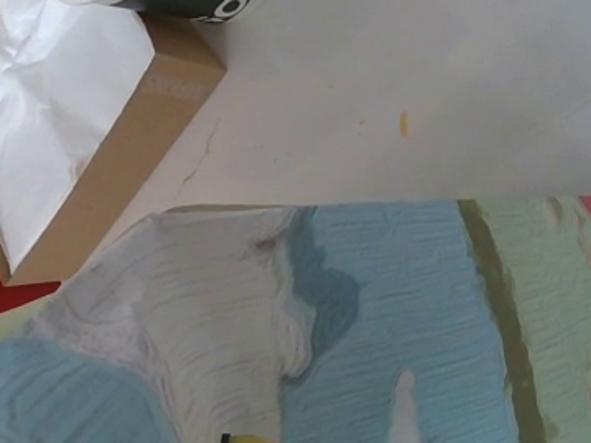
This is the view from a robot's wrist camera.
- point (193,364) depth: 3.7 in
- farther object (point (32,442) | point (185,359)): point (185,359)
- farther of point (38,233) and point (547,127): point (38,233)
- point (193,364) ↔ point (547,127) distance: 9.4 in
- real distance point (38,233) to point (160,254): 13.8 in
